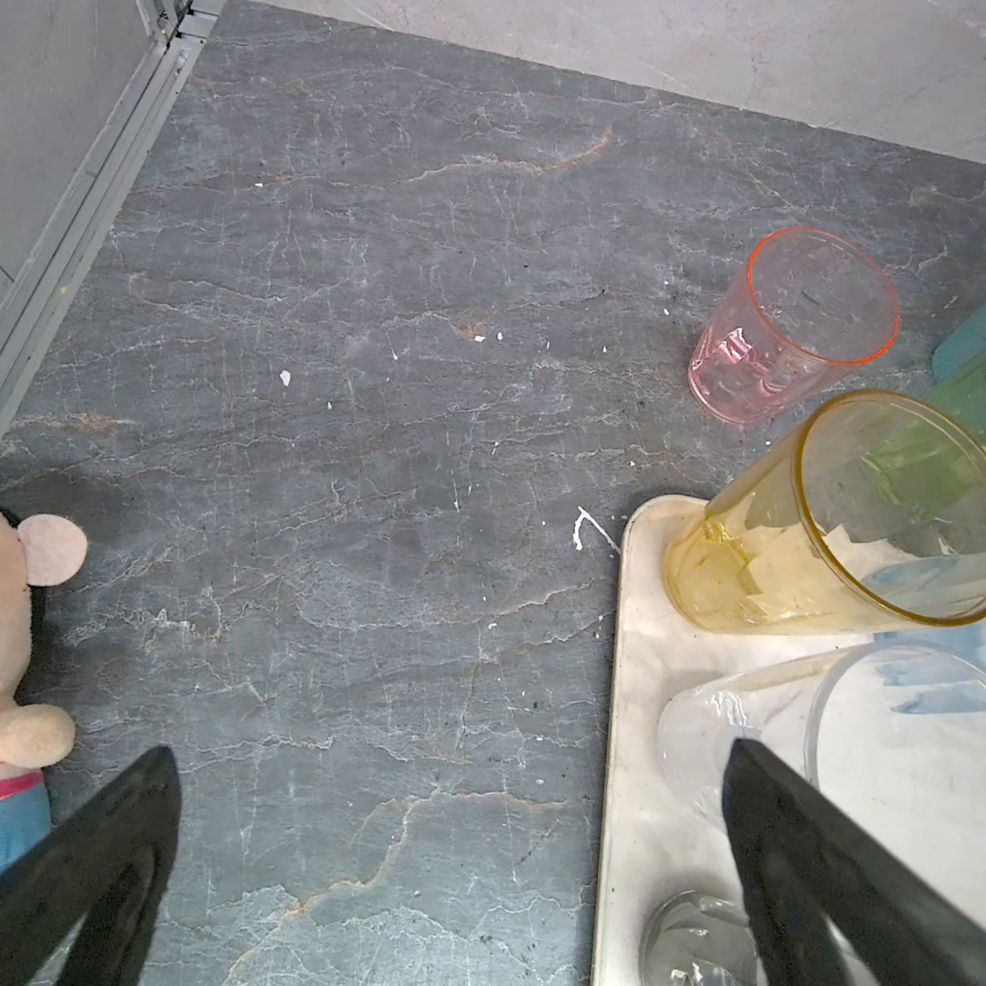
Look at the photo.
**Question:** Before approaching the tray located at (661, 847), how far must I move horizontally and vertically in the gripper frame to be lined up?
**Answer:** Right by 4.1 in, down by 7.6 in

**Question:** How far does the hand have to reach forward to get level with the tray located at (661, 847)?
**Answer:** Around 4.1 in

